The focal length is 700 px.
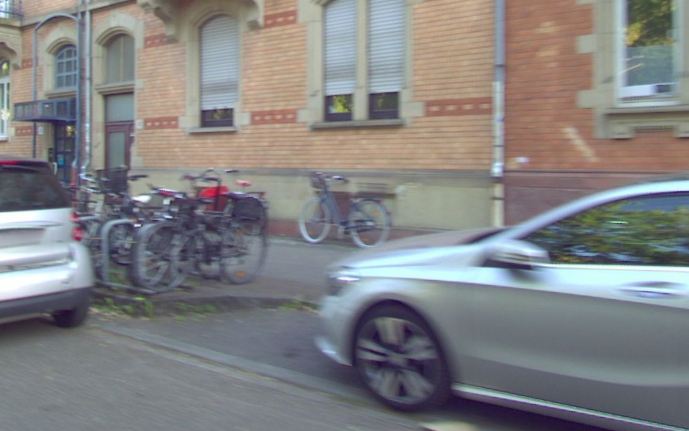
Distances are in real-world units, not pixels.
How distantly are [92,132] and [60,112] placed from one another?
1.74 metres

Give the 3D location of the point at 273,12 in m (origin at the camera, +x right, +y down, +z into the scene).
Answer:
(-1.22, -3.42, 11.90)

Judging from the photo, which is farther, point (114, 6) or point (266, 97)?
point (114, 6)

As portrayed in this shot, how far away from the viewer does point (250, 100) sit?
483 inches

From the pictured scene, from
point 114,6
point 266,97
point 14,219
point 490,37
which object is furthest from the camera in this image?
point 114,6

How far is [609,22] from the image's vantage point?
29.5ft

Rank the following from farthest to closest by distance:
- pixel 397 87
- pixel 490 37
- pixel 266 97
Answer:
pixel 266 97 > pixel 397 87 > pixel 490 37

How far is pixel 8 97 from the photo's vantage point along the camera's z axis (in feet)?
57.9

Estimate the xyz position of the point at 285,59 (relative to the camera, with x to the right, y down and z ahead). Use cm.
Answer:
(-101, -258, 1183)

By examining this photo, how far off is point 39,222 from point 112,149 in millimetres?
9899

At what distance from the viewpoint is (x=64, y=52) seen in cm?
1582

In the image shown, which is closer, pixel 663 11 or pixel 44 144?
pixel 663 11

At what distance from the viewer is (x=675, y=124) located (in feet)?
28.4

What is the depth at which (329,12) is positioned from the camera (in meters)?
11.5

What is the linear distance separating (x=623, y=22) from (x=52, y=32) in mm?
12440

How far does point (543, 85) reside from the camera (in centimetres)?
949

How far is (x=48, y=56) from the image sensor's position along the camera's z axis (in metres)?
16.0

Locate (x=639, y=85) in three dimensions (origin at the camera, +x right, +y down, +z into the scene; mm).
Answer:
(3556, -1565, 9061)

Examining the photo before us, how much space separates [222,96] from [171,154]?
1589 millimetres

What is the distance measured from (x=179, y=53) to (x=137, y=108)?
160cm

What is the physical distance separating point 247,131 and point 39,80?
6993 millimetres

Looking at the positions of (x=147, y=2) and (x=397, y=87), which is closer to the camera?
(x=397, y=87)

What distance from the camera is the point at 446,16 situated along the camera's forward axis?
33.4 ft
